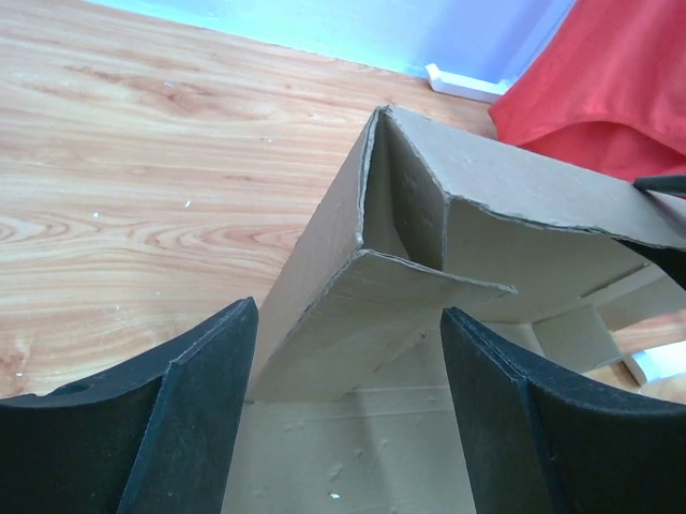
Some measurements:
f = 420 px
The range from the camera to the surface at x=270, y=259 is 33 cm.
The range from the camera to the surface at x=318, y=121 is 47 cm.
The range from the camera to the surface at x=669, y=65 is 46 cm.
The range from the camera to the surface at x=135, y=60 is 42 cm.
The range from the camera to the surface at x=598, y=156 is 55 cm.
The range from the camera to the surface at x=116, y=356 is 24 cm.
